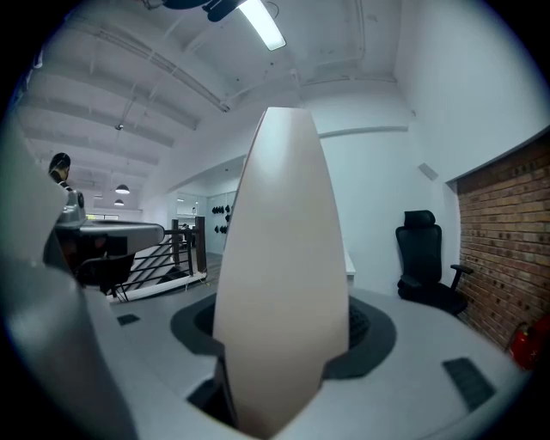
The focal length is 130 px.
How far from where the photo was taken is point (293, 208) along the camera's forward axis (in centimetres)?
7.3

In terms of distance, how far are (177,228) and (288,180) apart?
4155mm

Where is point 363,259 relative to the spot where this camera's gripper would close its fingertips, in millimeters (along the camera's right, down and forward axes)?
(919, 375, 1104)

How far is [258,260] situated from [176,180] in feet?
13.193

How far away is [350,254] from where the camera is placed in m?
1.270

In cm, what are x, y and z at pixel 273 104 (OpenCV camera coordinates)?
(-6.4, -185.0, 169.2)

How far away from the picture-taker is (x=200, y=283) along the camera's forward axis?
88.53 inches

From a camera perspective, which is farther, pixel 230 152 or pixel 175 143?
pixel 175 143

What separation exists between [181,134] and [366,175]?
478.6 centimetres

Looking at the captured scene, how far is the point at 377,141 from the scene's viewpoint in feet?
3.796

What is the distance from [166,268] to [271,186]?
4.316 metres

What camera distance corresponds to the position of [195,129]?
2.670m

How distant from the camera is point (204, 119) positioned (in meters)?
2.533

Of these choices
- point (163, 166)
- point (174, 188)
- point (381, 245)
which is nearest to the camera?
point (381, 245)

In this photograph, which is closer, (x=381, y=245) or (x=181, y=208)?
(x=381, y=245)

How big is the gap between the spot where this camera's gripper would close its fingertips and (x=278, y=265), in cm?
5.7

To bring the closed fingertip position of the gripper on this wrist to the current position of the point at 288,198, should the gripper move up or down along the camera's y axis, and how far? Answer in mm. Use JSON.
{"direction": "up", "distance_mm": 65}

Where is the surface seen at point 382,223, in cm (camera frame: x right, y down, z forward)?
(109.7, 4.2, 113.9)

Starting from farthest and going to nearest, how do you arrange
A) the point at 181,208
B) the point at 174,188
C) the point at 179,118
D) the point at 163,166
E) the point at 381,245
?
1. the point at 181,208
2. the point at 163,166
3. the point at 174,188
4. the point at 179,118
5. the point at 381,245

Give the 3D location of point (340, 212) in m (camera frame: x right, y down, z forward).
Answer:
(0.686, -0.069, 1.330)

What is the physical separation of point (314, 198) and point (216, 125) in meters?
3.249

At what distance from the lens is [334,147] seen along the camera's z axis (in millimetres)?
1371

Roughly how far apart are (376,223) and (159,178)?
603.9 cm

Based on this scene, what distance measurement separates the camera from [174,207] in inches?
156.26

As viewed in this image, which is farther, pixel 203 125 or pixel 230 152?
pixel 203 125

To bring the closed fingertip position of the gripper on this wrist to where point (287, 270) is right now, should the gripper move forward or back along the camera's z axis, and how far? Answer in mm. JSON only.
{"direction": "back", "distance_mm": 48}

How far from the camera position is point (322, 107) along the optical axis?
1.374 metres
